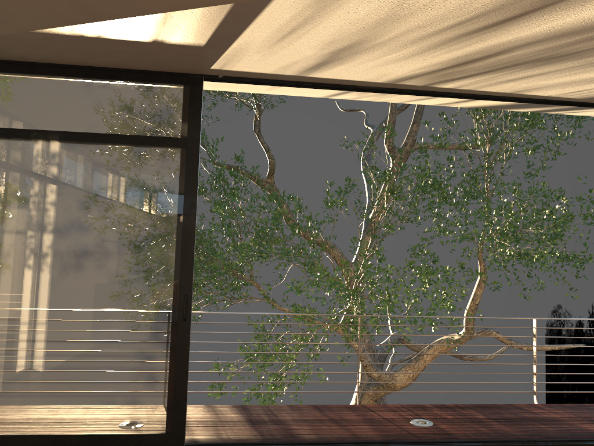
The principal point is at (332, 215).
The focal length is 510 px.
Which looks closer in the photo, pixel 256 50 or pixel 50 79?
pixel 256 50

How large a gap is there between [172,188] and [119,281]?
70 centimetres

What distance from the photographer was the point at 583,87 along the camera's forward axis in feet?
10.8

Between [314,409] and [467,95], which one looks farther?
[314,409]

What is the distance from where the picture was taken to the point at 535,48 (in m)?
2.43

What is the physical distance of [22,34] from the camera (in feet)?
8.77

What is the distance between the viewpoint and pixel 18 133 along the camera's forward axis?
11.0 ft

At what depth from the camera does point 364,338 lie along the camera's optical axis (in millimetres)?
12604

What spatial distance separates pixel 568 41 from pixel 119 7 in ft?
6.47

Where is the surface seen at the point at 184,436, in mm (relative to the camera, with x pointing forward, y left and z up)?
(3315, 959, -1432)

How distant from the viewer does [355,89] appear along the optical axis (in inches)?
145

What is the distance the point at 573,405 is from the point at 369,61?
370 cm

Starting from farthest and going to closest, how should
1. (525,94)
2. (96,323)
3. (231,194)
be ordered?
(231,194), (525,94), (96,323)

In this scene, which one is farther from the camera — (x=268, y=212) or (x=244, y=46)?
(x=268, y=212)

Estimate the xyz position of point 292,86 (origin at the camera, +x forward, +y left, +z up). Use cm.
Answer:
(367, 29, 92)

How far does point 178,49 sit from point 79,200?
50.2 inches

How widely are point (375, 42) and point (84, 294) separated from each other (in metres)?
2.41

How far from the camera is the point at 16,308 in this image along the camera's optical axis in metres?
3.26

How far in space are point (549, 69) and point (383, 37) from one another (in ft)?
3.56

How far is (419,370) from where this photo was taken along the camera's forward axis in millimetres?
11258

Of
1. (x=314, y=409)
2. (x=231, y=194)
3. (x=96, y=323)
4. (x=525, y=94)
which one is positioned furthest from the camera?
(x=231, y=194)

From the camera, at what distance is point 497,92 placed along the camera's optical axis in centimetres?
362

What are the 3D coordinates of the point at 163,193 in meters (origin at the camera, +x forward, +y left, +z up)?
(3.43, 1.13, 0.15)
